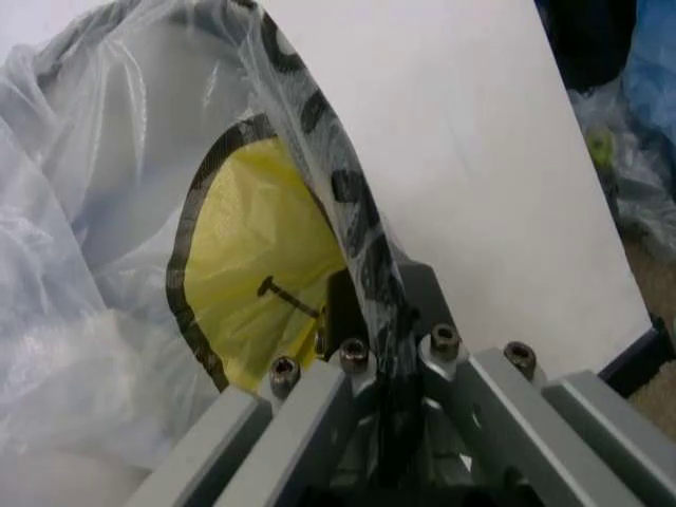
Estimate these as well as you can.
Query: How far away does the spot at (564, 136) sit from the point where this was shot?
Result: 393 mm, roughly.
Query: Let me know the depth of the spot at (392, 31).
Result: Maybe 348 mm.
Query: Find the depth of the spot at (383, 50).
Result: I'd estimate 352 mm.
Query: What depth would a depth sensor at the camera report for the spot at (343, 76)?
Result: 355 mm, roughly.
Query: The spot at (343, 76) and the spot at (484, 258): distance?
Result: The distance is about 234 mm.
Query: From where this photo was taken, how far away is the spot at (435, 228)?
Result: 405 mm, roughly.
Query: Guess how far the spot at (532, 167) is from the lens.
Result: That's 398 mm.
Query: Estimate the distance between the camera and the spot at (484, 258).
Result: 421 mm, roughly.
